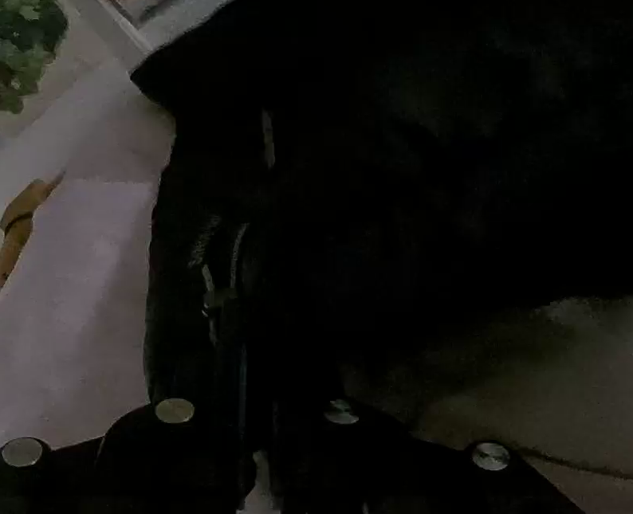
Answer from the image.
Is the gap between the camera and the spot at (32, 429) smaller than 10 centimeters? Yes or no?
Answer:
No.
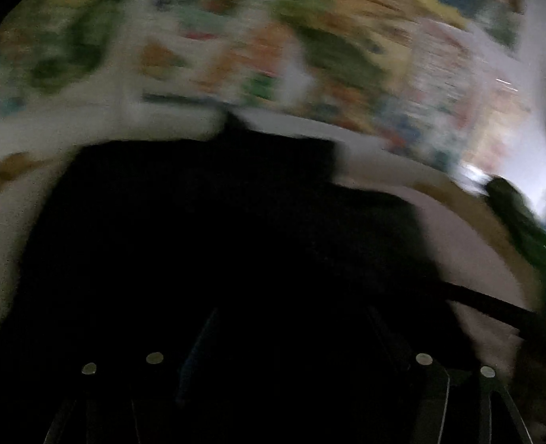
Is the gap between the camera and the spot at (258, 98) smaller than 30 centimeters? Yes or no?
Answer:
No.
